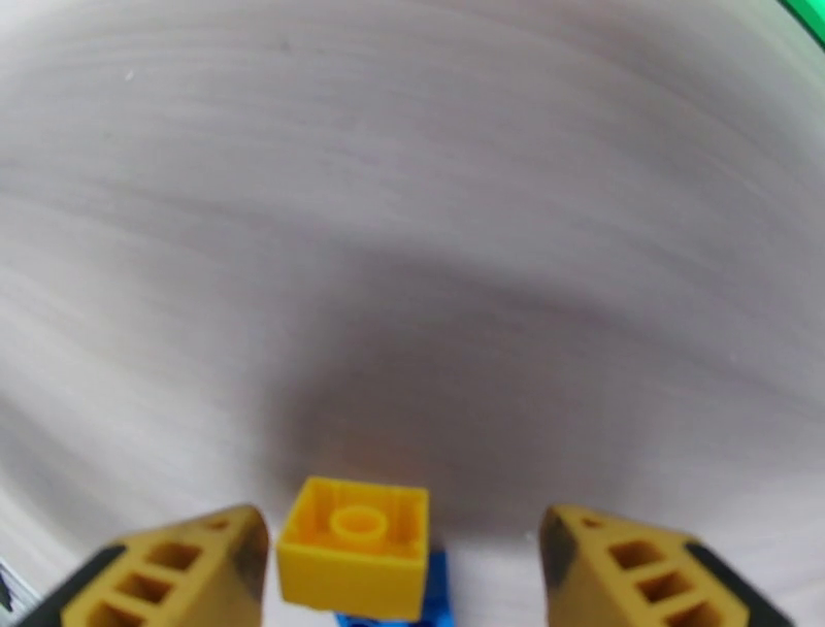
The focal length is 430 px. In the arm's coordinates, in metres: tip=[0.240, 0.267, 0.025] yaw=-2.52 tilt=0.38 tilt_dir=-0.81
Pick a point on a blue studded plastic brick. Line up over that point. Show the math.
Blue studded plastic brick: at (436, 615)
Spot straight below the gripper: (417, 531)
Gap right in the picture ≈ 0.005 m
Gap up in the picture ≈ -0.027 m
Picture right, in the arm's axes = (cos(yaw), sin(yaw)) = (cos(-2.52), sin(-2.52)) = (-0.813, -0.582)
Picture up, in the arm's axes = (-sin(yaw), cos(yaw)) = (0.582, -0.813)
Move = gap right * picture right + gap up * picture up = 0.005 * (-0.813, -0.582) + (-0.027) * (0.582, -0.813) = (-0.020, 0.019) m
New position = tip + move = (0.240, 0.267) + (-0.020, 0.019) = (0.220, 0.286) m
Length of the move = sqrt((-0.020)^2 + 0.019^2) = 0.028 m
Already lined up (within 0.02 m)? 0.028 >= 0.02, so no
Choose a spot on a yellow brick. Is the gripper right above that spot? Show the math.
Yellow brick: at (354, 542)
Spot straight below the gripper: (417, 531)
Gap right in the picture ≈ -0.013 m
Gap up in the picture ≈ 0.002 m
Picture right, in the arm's axes = (cos(yaw), sin(yaw)) = (cos(-2.52), sin(-2.52)) = (-0.813, -0.582)
Picture up, in the arm's axes = (-sin(yaw), cos(yaw)) = (0.582, -0.813)
Move = gap right * picture right + gap up * picture up = -0.013 * (-0.813, -0.582) + 0.002 * (0.582, -0.813) = (0.012, 0.006) m
New position = tip + move = (0.240, 0.267) + (0.012, 0.006) = (0.252, 0.273) m
Length of the move = sqrt(0.012^2 + 0.006^2) = 0.013 m
Lined up (within 0.02 m)? 0.013 < 0.02, so yes
